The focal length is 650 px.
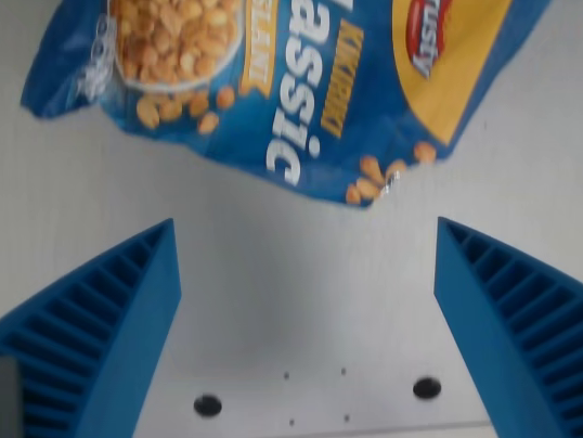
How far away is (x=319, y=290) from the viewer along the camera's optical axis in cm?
38.9

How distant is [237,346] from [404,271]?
4.44 inches

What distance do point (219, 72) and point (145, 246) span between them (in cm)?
21.0

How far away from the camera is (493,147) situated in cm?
35.4

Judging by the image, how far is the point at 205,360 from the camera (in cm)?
40.9

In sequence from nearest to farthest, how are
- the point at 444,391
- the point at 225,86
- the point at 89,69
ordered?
the point at 89,69 < the point at 225,86 < the point at 444,391

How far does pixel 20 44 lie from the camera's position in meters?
0.34

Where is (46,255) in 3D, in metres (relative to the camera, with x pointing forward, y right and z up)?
(0.381, -0.140, -0.021)

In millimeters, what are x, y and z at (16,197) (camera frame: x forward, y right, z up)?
(368, -151, 12)

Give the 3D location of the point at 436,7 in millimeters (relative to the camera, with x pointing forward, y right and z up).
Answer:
(299, 66, 96)

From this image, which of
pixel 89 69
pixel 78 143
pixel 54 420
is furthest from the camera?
pixel 78 143

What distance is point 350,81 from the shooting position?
31.9 centimetres

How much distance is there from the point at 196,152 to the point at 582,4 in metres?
0.21

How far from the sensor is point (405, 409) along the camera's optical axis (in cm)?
42.2

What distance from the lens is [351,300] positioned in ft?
1.28

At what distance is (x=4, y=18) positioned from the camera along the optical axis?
1.093ft

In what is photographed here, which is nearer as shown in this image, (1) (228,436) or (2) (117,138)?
(2) (117,138)

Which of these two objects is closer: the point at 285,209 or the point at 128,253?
the point at 128,253

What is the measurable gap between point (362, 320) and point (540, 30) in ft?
0.62

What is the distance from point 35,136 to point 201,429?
21.1 cm

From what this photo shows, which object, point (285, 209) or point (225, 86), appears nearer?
point (225, 86)

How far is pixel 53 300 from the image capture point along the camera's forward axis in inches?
4.43

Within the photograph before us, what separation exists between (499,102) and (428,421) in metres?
0.21
